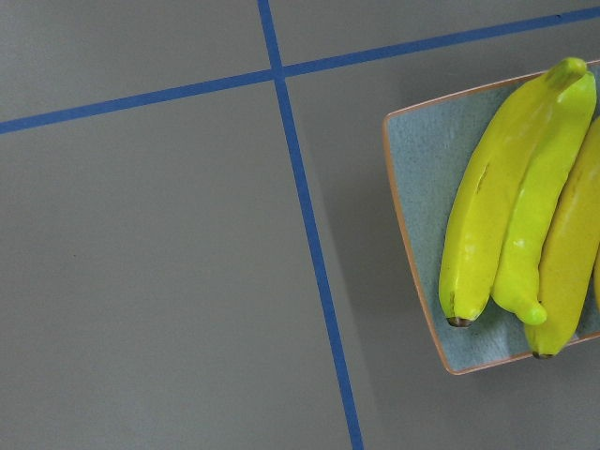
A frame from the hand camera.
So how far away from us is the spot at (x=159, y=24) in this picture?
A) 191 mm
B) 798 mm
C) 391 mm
C) 391 mm
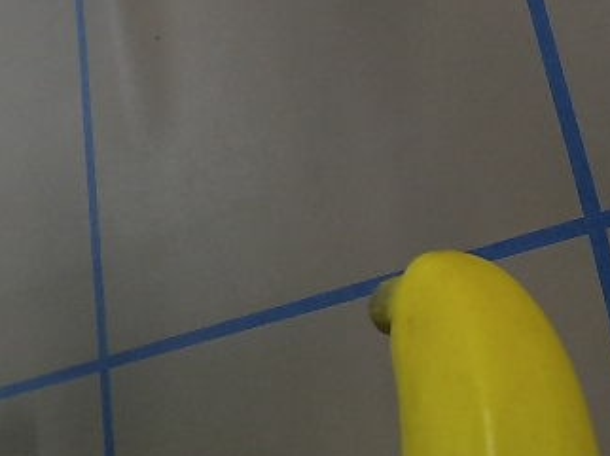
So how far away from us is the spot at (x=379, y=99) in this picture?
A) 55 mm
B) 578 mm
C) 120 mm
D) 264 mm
B) 578 mm
